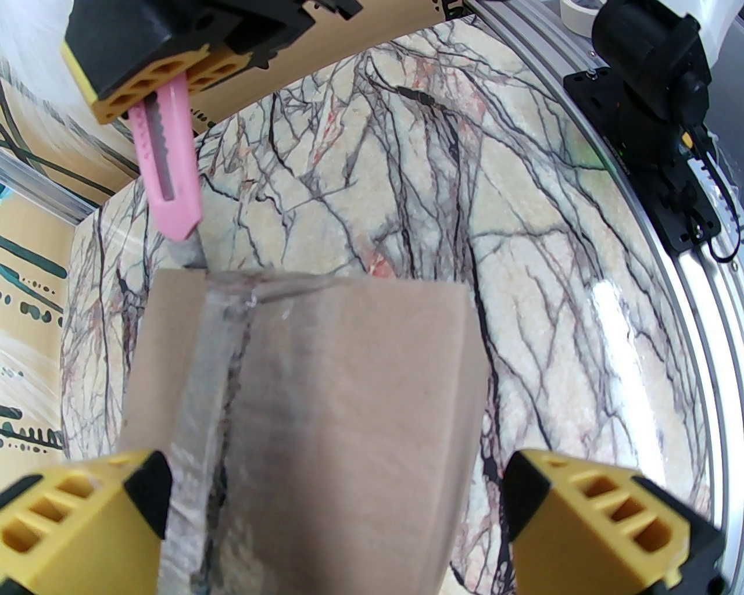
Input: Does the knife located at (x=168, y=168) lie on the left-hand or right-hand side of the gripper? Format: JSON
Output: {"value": "left"}
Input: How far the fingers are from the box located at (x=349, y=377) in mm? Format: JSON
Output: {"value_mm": 26}
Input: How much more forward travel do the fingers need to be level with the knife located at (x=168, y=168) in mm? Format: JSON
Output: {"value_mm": 73}
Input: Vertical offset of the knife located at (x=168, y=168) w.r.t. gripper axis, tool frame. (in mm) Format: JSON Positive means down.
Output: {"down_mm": -63}
